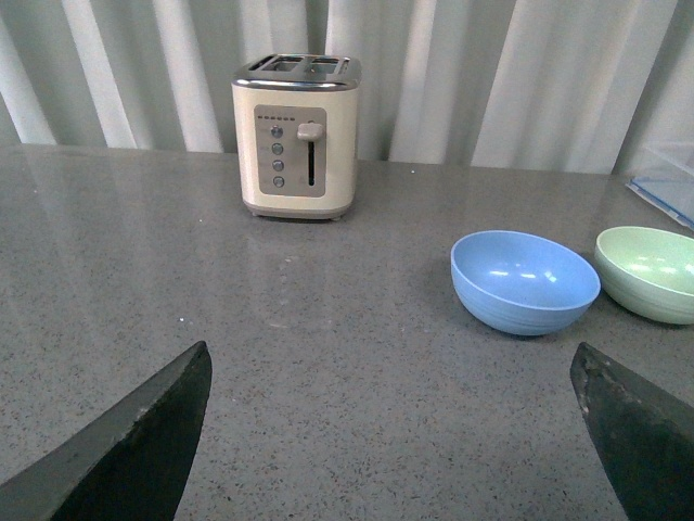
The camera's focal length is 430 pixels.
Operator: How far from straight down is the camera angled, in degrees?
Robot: 59 degrees
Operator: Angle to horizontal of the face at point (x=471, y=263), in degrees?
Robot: 63 degrees
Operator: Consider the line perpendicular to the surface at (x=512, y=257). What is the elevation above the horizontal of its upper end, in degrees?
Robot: 25 degrees
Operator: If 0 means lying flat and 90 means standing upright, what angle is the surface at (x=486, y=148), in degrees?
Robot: 87 degrees
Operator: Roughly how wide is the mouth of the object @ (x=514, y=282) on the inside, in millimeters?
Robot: 128 mm
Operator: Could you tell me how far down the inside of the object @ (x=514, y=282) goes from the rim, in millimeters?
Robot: 46 mm
